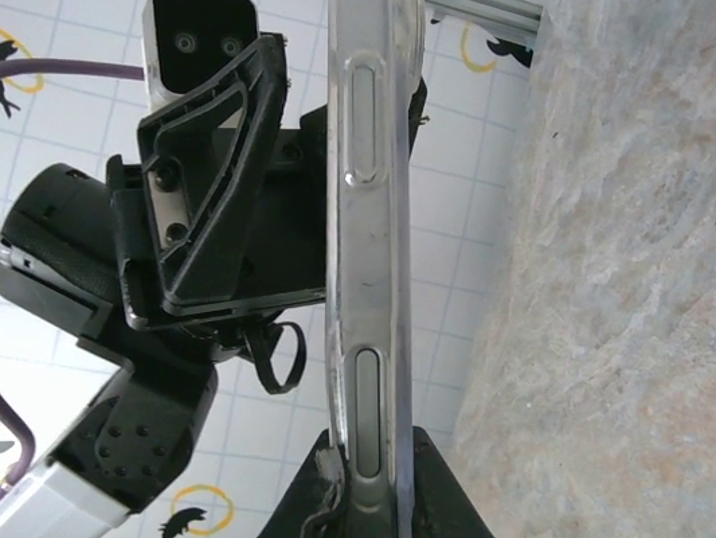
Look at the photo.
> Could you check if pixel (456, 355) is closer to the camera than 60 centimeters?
no
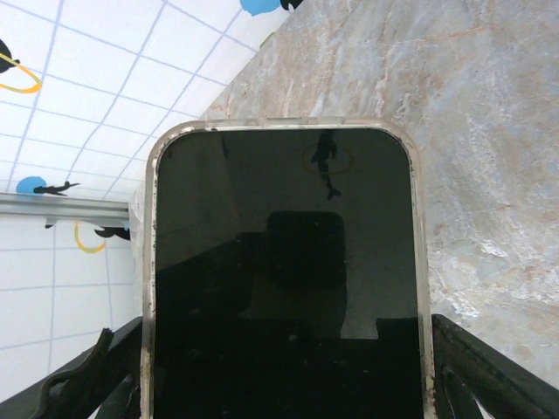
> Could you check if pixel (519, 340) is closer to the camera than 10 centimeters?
no
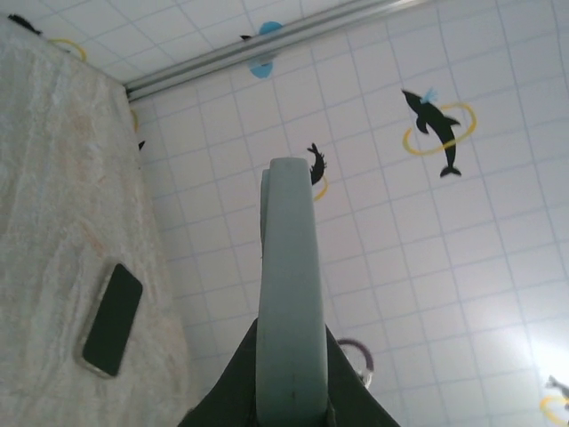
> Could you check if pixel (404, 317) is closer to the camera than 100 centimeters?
yes
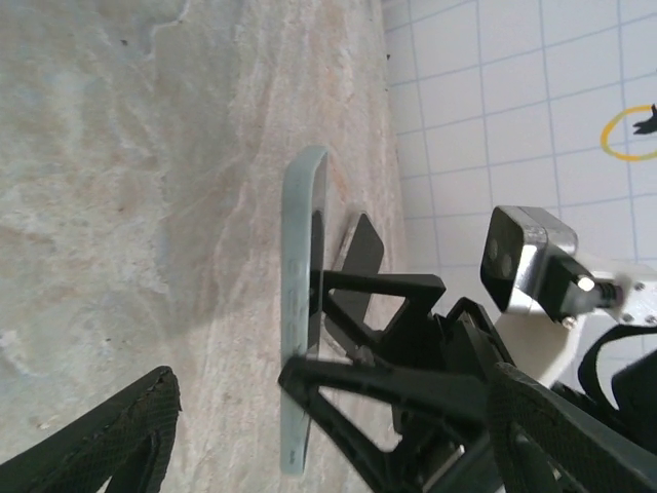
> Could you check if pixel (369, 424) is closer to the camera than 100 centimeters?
yes
